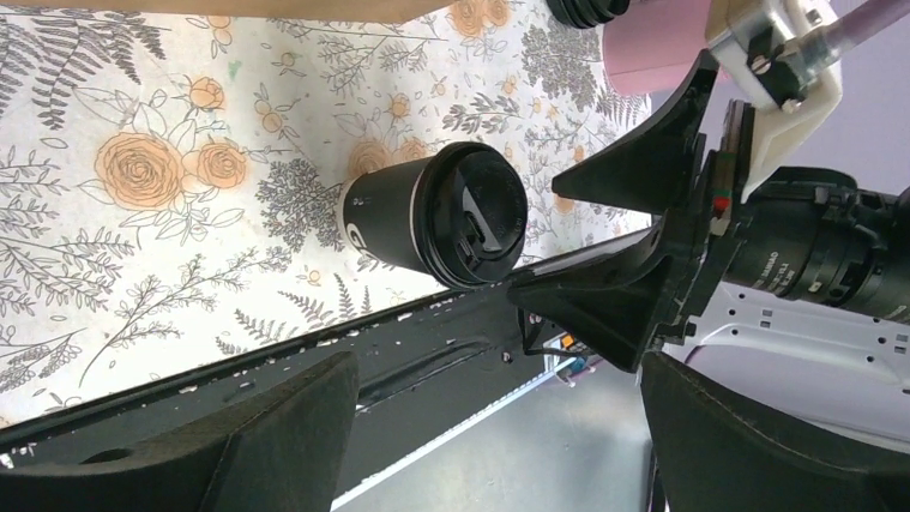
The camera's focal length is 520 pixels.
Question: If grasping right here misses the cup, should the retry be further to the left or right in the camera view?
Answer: left

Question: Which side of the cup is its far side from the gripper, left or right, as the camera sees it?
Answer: left

